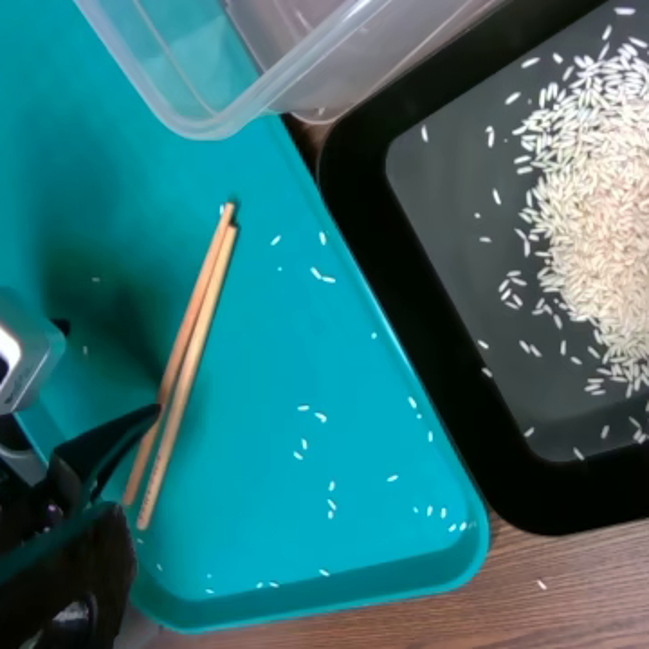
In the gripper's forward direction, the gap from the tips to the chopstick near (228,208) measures twenty-two centimetres.
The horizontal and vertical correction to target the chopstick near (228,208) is nine centimetres left and zero centimetres up.
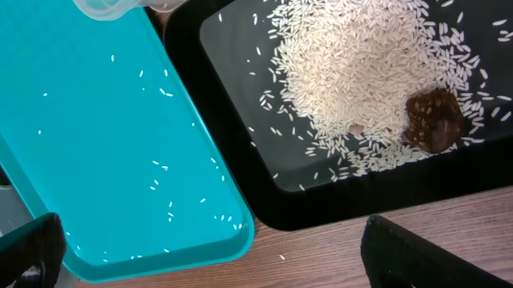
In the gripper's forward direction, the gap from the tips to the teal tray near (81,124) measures twenty-three centimetres.
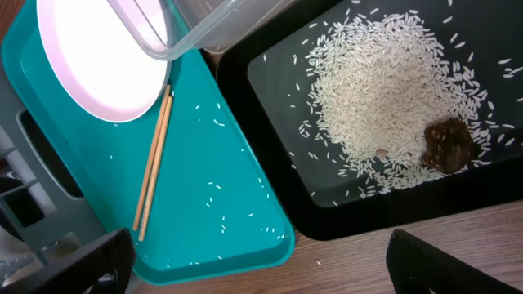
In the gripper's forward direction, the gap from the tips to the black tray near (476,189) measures ten centimetres.
